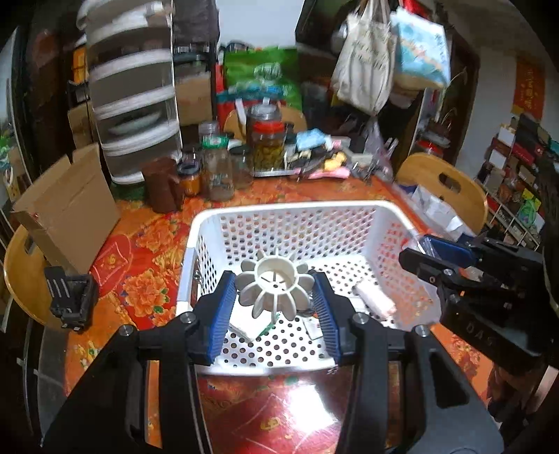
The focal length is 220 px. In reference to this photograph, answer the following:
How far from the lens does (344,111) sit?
1.059 metres

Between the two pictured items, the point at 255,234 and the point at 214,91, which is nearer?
the point at 255,234

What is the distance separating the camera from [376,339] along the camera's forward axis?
0.197ft

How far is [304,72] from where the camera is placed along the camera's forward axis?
3.444 feet

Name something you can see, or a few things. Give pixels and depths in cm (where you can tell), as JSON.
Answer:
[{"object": "black clip", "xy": [72, 297]}, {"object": "brown mug", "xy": [162, 190], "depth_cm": 49.7}, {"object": "cardboard box", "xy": [70, 210]}, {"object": "white perforated basket", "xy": [290, 210], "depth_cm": 34.6}, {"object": "white roll", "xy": [374, 301], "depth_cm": 34.1}]

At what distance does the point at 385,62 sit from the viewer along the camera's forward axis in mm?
609

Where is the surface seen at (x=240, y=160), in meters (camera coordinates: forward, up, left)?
(0.559, 0.167, 0.088)

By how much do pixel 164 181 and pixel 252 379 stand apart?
0.472 meters

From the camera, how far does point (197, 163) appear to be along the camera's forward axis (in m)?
0.572

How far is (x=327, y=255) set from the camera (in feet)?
1.381

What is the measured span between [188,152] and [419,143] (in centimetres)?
223.6

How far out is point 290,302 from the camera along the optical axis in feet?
0.364

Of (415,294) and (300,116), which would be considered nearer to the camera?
(415,294)

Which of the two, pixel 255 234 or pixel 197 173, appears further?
pixel 197 173

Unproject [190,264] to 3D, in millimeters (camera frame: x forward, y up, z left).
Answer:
(252, -51, 102)

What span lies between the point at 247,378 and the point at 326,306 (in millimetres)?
271

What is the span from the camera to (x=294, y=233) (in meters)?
0.378

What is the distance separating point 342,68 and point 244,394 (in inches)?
41.54
